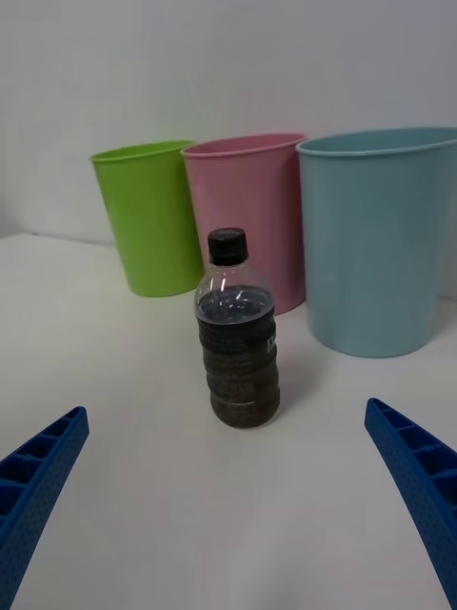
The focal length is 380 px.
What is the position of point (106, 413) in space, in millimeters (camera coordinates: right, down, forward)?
(-126, 112, 396)

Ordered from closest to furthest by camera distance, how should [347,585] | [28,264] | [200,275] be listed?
[347,585] → [200,275] → [28,264]

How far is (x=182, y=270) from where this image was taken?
60.2 centimetres

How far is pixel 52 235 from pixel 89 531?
2.891 ft

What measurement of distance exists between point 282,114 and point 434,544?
546mm

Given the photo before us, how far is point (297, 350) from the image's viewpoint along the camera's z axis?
452mm

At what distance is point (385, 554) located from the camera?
24.7 centimetres

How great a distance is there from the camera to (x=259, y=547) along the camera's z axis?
0.854 ft

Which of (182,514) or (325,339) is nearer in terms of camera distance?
(182,514)

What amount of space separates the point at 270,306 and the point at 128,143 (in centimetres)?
54.7

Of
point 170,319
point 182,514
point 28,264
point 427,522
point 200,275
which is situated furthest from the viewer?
point 28,264

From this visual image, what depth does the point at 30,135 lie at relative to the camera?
2.784ft

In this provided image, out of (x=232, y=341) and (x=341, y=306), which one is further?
(x=341, y=306)

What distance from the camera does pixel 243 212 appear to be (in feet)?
1.473

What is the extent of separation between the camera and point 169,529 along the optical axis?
0.279 m

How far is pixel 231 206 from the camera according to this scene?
1.467 feet

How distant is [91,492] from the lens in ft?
1.031

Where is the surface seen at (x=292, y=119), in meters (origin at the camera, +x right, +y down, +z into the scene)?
(0.095, -0.263, 0.520)

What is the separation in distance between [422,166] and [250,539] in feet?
1.070

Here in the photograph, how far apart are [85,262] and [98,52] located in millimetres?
389

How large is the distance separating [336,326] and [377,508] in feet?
0.645

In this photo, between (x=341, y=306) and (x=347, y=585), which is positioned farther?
(x=341, y=306)

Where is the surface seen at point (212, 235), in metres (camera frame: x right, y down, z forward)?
(-0.009, -0.056, 0.291)
